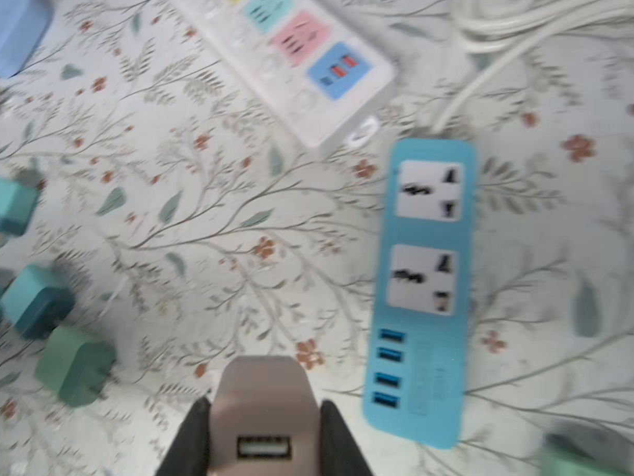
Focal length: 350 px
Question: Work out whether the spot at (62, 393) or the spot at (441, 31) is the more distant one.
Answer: The spot at (441, 31)

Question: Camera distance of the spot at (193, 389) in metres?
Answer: 0.244 m

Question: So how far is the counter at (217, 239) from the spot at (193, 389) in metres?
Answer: 0.102 m

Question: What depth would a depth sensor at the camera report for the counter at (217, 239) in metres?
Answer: 0.265 m

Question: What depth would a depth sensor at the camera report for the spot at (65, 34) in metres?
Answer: 0.342 m

